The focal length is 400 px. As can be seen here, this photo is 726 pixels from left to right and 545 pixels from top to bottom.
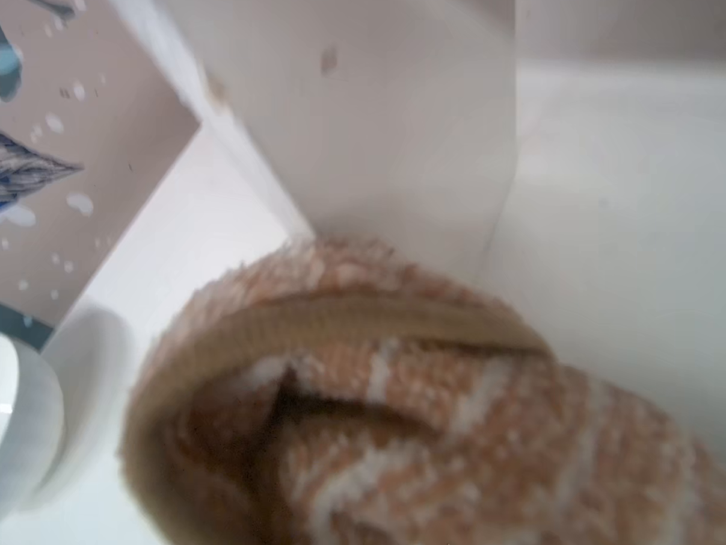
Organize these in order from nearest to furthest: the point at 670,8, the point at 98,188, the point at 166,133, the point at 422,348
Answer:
the point at 422,348, the point at 670,8, the point at 98,188, the point at 166,133

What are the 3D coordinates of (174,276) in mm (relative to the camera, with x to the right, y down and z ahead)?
(-149, 3, 302)

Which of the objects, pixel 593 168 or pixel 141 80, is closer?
pixel 593 168

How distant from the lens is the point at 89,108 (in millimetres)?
351

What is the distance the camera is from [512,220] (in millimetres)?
251

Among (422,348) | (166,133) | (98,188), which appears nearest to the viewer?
(422,348)

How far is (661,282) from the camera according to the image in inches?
8.57

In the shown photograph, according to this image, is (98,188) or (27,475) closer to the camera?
(27,475)

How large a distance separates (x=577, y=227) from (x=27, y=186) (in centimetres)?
42.9

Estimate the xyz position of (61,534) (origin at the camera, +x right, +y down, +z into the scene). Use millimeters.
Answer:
(-184, 148, 234)

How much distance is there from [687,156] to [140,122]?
1.491ft

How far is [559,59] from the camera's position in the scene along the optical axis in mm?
300

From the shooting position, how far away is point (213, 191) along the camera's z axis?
336 mm

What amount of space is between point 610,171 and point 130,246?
0.355 metres

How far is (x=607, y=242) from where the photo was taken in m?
0.232

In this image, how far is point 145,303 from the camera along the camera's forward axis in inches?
11.71

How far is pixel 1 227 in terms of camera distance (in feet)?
1.033

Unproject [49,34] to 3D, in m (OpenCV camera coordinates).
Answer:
(-0.273, -0.193, 0.307)

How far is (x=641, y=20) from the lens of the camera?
0.974 ft

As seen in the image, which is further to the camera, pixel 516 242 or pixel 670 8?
pixel 670 8

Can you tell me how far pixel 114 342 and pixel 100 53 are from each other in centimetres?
26.1

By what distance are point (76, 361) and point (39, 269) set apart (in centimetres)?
12.7

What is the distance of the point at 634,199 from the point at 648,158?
0.028 meters
